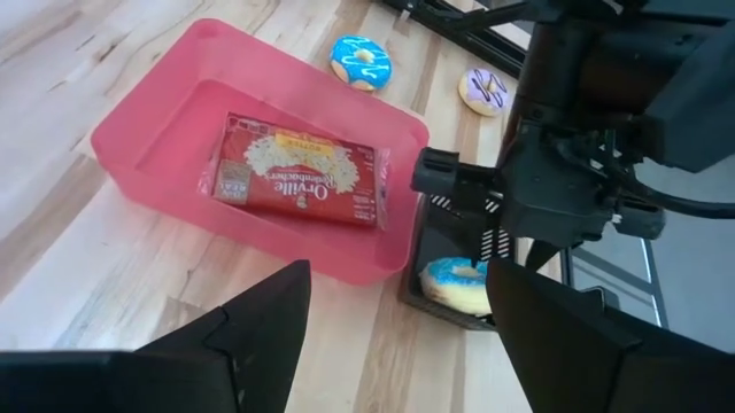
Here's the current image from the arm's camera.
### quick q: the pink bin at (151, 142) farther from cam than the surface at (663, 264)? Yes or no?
No

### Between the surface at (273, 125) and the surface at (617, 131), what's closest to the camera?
The surface at (617, 131)

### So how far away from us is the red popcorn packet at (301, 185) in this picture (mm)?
Around 365 mm

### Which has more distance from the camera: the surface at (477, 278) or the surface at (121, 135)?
The surface at (477, 278)

